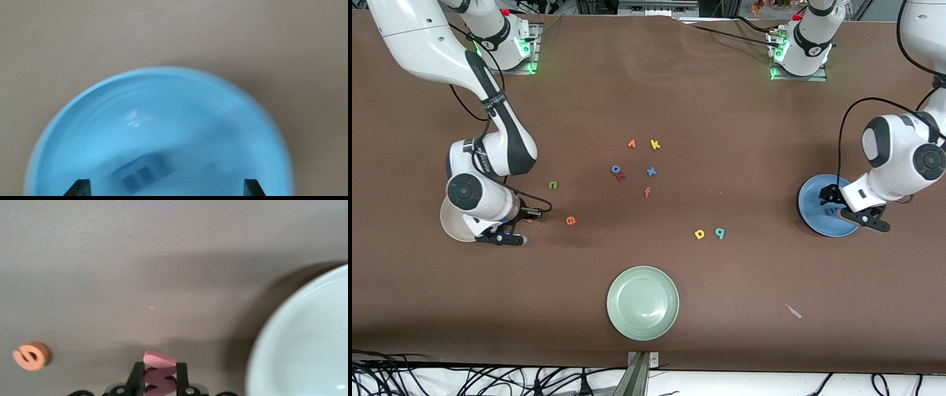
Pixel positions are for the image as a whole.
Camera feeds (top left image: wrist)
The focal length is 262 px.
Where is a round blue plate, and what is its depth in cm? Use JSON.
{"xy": [102, 117], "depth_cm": 20.4}
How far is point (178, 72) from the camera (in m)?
0.194
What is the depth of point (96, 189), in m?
0.211
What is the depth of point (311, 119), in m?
0.221
